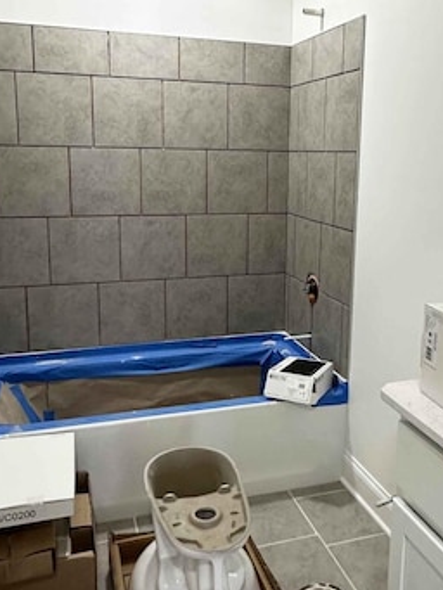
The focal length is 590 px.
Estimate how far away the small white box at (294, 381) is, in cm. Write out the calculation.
Opposite edges: (264, 381), (333, 381)
True span ~ 29.1 cm
Span in pixels = 333 - 264 = 69 px
Depth = focal length * true span / span in pixels = 590 * 29.1 / 69 = 248.8 cm
